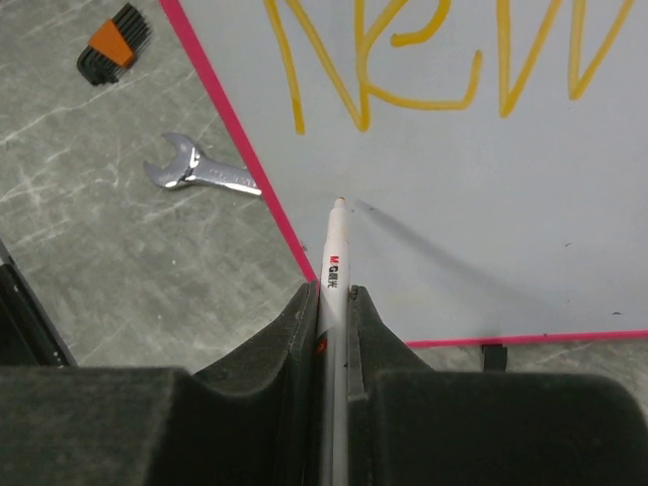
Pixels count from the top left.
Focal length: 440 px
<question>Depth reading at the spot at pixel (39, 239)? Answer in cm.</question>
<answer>40.5 centimeters</answer>
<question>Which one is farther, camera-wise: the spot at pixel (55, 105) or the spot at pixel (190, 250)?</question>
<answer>the spot at pixel (55, 105)</answer>
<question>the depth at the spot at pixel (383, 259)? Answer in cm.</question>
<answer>22.2 centimeters</answer>
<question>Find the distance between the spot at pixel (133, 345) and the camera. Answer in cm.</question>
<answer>36.0 centimeters</answer>
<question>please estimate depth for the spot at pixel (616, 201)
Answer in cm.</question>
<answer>17.4 centimeters</answer>
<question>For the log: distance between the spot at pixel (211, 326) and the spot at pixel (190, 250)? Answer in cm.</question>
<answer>6.3 centimeters</answer>
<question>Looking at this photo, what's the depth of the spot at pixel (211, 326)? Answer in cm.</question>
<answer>34.3 centimeters</answer>
